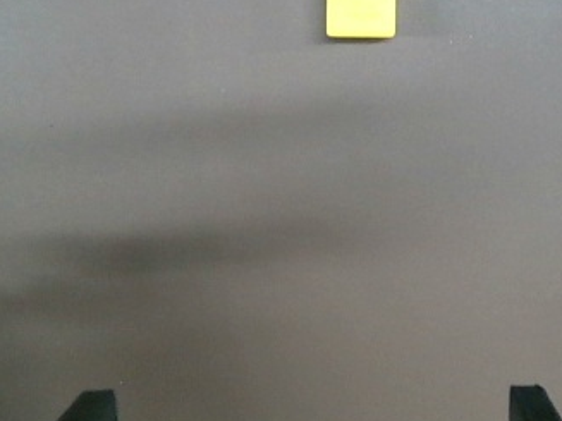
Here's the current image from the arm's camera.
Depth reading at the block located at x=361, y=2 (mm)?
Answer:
approximately 468 mm
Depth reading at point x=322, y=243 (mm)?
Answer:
approximately 574 mm
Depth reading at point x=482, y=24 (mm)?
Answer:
approximately 502 mm
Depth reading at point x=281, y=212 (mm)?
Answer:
approximately 572 mm
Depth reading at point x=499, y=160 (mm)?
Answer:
approximately 530 mm
